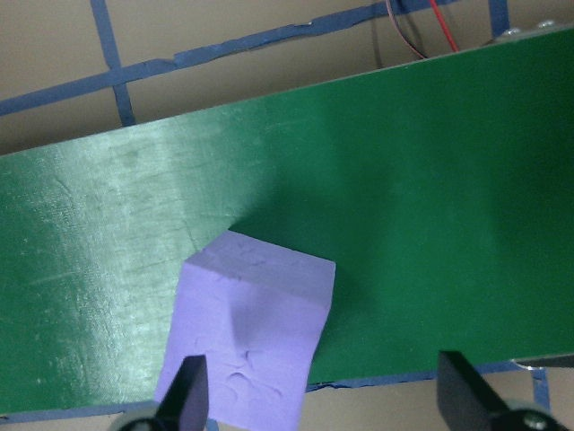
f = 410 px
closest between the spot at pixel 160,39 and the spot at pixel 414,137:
The spot at pixel 414,137.
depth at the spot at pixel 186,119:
20.4cm.
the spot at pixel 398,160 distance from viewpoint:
19.6cm.
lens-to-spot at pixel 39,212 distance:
22.5cm.
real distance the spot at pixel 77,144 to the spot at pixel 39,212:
4.5cm.
